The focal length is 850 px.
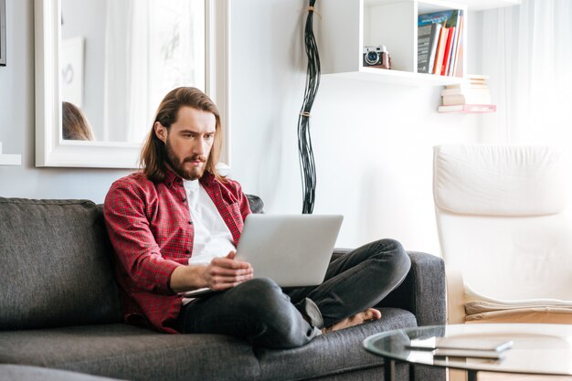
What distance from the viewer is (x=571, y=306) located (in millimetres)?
3043

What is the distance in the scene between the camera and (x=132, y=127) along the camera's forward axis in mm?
2934

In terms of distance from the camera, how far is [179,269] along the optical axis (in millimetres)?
2232

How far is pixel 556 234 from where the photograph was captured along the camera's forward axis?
3662 mm

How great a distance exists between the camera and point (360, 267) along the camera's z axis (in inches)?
99.0

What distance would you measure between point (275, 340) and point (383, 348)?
325 millimetres

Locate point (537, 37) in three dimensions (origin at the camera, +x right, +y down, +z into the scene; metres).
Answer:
(1.21, -0.73, 4.10)

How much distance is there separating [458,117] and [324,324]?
212 cm

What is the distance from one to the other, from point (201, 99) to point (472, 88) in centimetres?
191

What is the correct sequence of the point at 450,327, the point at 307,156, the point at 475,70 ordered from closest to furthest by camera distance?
the point at 450,327 < the point at 307,156 < the point at 475,70

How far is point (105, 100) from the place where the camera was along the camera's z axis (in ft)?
9.34

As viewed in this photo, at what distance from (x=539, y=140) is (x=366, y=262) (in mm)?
1960

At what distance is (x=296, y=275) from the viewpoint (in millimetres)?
2254

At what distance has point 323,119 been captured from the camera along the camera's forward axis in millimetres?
3623

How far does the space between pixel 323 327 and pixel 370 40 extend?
177cm

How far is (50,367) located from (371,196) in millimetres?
2236

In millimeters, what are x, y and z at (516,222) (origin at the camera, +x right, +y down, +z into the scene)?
(1003, 139, 3713)

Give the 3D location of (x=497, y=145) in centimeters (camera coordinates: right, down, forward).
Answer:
(93, -20, 376)

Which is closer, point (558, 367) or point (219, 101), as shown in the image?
point (558, 367)

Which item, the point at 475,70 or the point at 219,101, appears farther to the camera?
the point at 475,70

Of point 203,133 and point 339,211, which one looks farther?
point 339,211

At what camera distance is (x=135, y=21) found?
294 cm

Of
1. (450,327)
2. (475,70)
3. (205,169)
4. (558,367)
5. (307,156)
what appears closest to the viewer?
(558,367)
